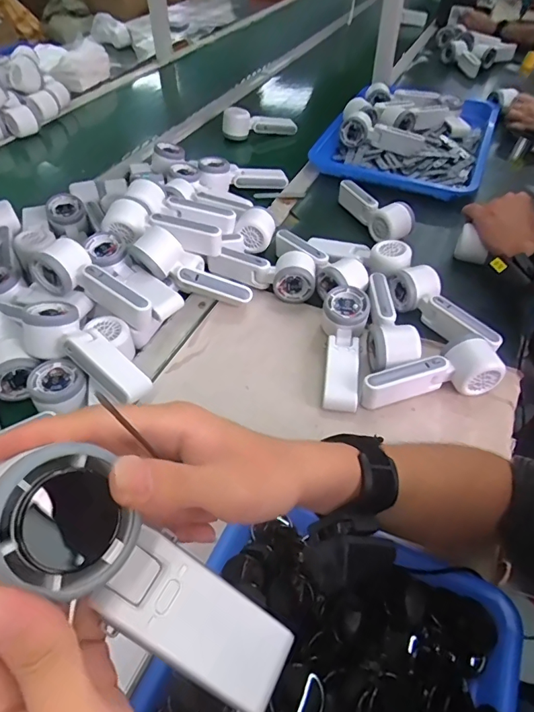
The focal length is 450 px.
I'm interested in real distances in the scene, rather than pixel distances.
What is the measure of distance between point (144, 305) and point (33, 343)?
131 mm

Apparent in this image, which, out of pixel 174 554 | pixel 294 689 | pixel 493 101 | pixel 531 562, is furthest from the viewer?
pixel 493 101

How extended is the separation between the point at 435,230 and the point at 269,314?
349 millimetres

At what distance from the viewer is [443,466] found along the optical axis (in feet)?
1.12

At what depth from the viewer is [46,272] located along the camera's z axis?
1.861 feet

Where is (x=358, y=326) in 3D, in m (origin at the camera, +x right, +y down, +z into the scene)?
(0.115, -0.038, 0.573)

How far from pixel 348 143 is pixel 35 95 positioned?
2.351 ft

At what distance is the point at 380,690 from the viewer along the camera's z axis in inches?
12.56

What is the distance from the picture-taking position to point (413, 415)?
52.1cm

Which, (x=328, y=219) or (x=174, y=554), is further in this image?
(x=328, y=219)

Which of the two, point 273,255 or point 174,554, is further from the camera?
point 273,255

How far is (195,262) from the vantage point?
658mm

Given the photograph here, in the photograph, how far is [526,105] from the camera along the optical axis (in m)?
1.03

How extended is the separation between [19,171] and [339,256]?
0.80 meters

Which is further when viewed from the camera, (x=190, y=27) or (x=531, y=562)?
(x=190, y=27)

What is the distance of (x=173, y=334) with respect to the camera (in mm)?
608

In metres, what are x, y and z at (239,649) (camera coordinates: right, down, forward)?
(-0.013, 0.141, 0.218)

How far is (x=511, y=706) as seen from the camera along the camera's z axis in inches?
12.81

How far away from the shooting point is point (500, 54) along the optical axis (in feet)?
4.75

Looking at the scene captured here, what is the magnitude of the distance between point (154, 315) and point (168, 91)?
117.0 cm

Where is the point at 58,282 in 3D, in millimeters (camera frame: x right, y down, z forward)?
(-262, -93, 569)

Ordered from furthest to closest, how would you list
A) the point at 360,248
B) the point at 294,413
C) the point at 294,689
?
the point at 360,248
the point at 294,413
the point at 294,689

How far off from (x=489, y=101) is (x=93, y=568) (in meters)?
1.29
